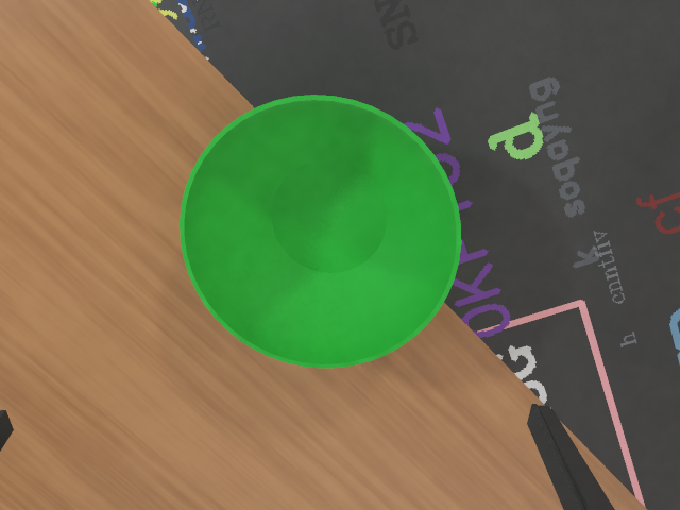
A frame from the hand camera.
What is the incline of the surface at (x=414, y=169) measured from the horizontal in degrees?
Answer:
55
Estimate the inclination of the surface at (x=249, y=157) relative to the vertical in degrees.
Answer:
39
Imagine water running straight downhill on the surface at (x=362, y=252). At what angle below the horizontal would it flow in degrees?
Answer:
0
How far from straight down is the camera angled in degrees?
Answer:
19
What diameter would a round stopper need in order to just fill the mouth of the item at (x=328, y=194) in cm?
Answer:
8.8
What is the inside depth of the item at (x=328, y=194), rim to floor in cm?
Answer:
3.2
